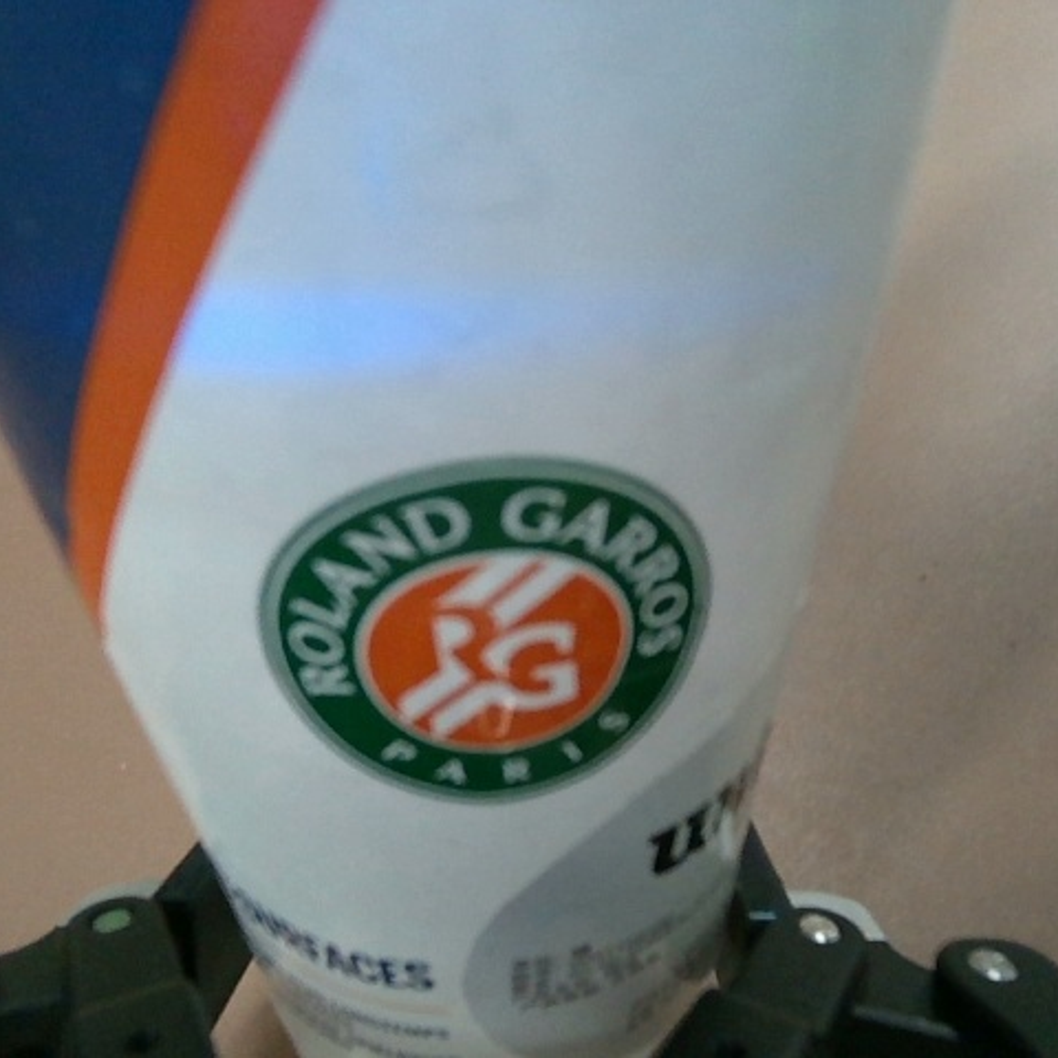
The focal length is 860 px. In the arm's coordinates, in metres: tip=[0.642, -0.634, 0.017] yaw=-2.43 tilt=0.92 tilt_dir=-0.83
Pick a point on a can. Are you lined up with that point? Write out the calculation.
Can: pixel (494, 441)
Spot straight below the gripper: (500, 907)
Error right in the image ≈ 0.014 m
Error up in the image ≈ -0.033 m (measured in the arm's xy plane; from this camera angle, the point appears above the landing spot)
Image right, in the arm's axes = (cos(yaw), sin(yaw)) = (cos(-2.43), sin(-2.43)) = (-0.757, -0.653)
Image up, in the arm's axes = (-sin(yaw), cos(yaw)) = (0.653, -0.757)
Move = error right × image right + error up × image up = 0.014 × (-0.757, -0.653) + (-0.033) × (0.653, -0.757) = (-0.032, 0.016) m
Target = tip + move = (0.642, -0.634) + (-0.032, 0.016) = (0.610, -0.618) m
Length of the move = √((-0.032)² + 0.016²) = 0.036 m
Lined up (within 0.02 m)? 0.036 ≥ 0.02, so no
